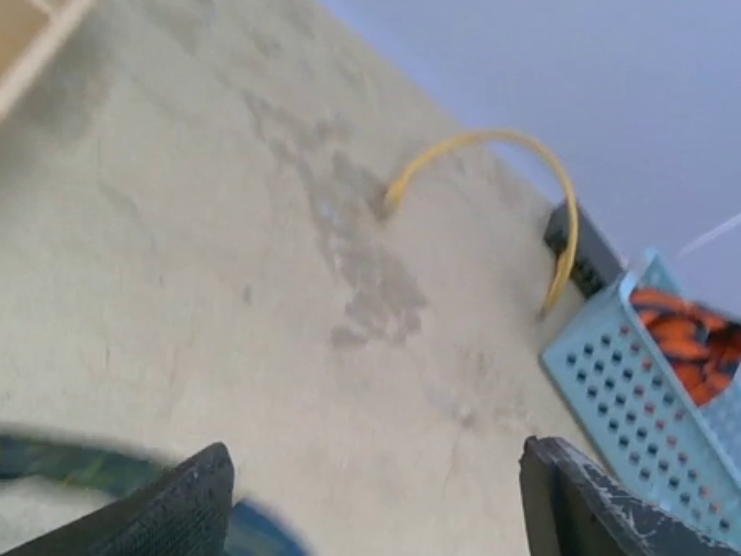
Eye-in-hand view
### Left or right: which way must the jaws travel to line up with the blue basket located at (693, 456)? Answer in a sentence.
Relative to the end effector, the blue basket located at (693, 456) falls on the right.

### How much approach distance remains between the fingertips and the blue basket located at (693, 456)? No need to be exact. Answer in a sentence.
Along the gripper's pointing direction, the blue basket located at (693, 456) lies ahead of the fingertips by 8 in.

